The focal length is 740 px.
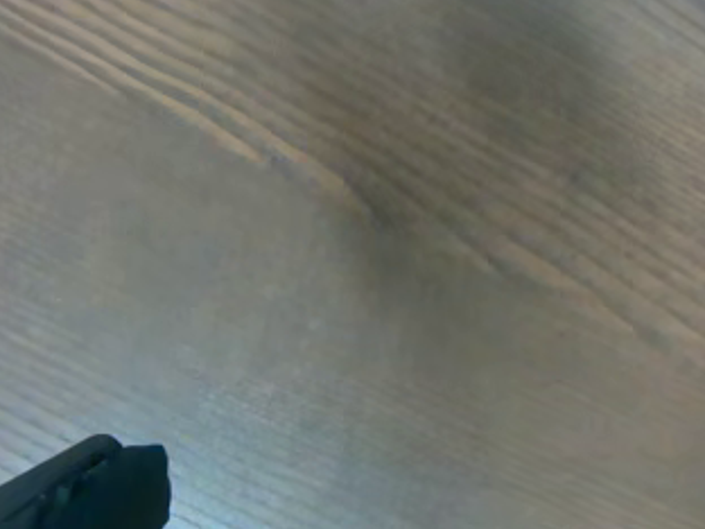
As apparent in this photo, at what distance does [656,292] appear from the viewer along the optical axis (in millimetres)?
396

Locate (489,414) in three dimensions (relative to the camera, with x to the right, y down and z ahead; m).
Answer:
(0.071, 0.077, 0.377)

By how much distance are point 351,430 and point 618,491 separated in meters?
0.14

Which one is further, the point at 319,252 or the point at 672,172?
the point at 672,172

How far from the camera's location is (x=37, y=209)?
14.86 inches

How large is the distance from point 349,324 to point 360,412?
44 millimetres

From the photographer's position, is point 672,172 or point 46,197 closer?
point 46,197

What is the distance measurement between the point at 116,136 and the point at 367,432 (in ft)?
0.63

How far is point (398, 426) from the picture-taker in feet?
1.22

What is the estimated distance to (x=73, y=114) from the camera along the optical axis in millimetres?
386

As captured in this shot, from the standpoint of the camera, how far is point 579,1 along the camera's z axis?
42.4cm

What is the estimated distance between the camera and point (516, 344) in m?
0.39

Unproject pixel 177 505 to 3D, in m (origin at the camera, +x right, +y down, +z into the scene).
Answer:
(-0.076, 0.108, 0.360)

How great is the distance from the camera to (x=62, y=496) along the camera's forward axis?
8.1 centimetres

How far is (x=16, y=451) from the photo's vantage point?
1.176 ft

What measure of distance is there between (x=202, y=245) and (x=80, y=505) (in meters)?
0.30

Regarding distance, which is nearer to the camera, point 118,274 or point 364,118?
point 118,274

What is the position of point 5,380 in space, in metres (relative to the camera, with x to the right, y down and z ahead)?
(-0.150, 0.050, 0.363)

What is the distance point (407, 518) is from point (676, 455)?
14.9 centimetres

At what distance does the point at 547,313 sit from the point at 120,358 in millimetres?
211

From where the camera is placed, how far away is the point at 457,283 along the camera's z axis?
0.39m
